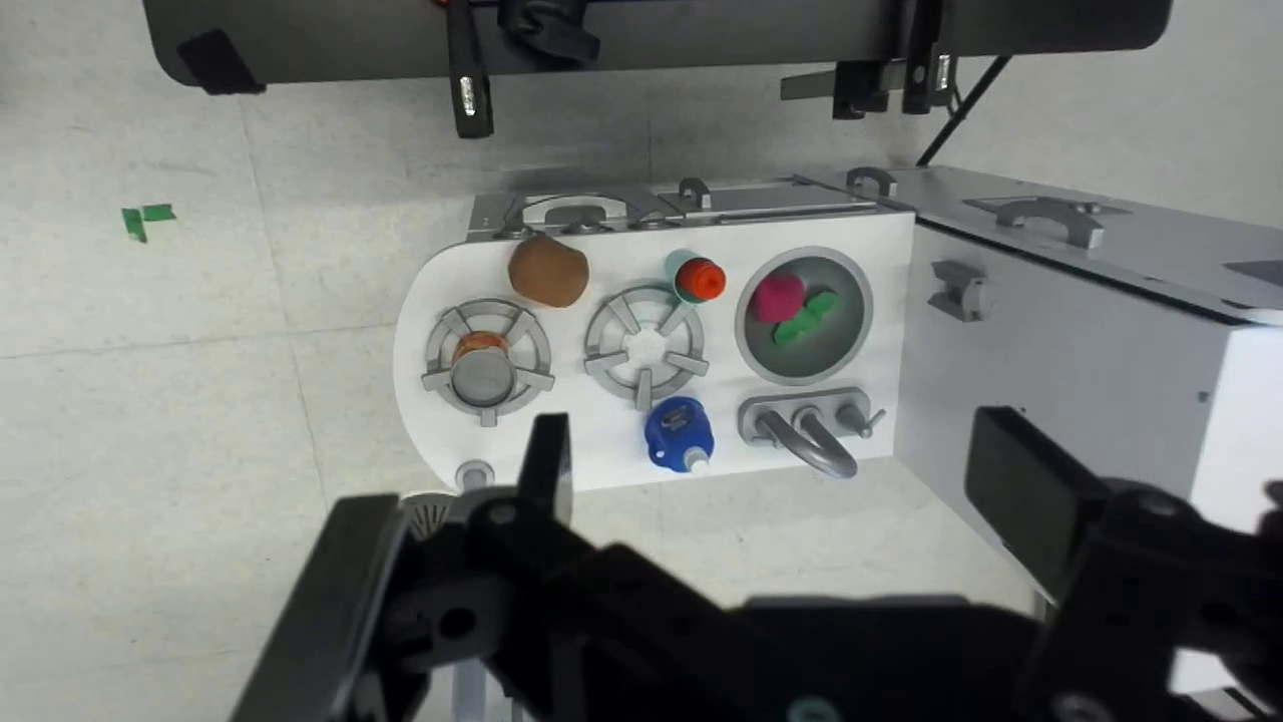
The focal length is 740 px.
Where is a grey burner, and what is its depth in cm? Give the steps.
Pixel: (644, 339)
Edge pixels: (594, 376), (695, 311)
Span in pixels = √((695 − 594)² + (376 − 311)²) = 120 px
Actual span ≈ 13.1 cm
Depth = focal length × actual span ÷ span in pixels = 740 × 13.1 ÷ 120 = 80.8 cm
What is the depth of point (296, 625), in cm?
8.8
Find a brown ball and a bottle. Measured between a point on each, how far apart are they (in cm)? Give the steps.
Brown ball: pixel (545, 267), depth ≈ 69.9 cm
Bottle: pixel (679, 432), depth ≈ 82.6 cm
Difference in the image plane ≈ 21.6 cm
Depth difference = 82.6 − 69.9 = 12.7 cm
Distance = √(difference in the image plane² + depth difference²) = √(21.6² + 12.7²) = 25.1 cm
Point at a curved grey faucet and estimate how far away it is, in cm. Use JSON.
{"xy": [817, 449], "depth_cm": 80.2}
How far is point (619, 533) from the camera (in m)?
1.427
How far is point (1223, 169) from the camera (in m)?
1.360
